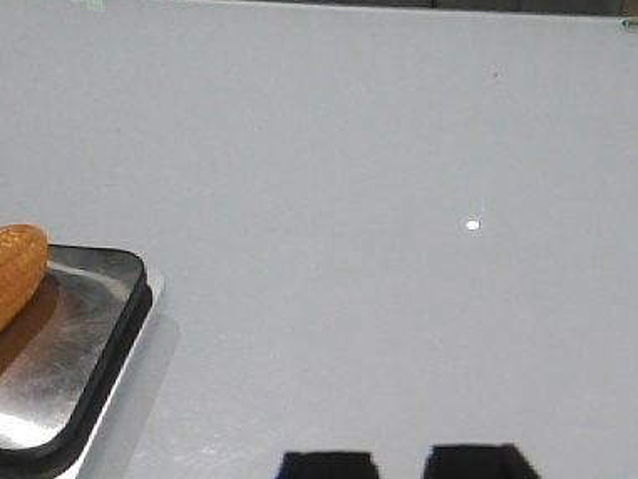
What distance is the point at (89, 19) from the camera at?
32.5 inches
Looking at this photo, what's the depth of the point at (561, 220)?
21.4 inches
Camera distance of the point at (377, 74)?
28.3 inches
Which is nearest the camera out of the point at (226, 134) and the point at (610, 468)?
the point at (610, 468)
What's the distance from my viewpoint to the point at (123, 386)?
17.4 inches
Using depth, how far is the point at (226, 134) from the point at (89, 19)?
10.4 inches
Quick one: depth of the point at (42, 275)?
17.3 inches
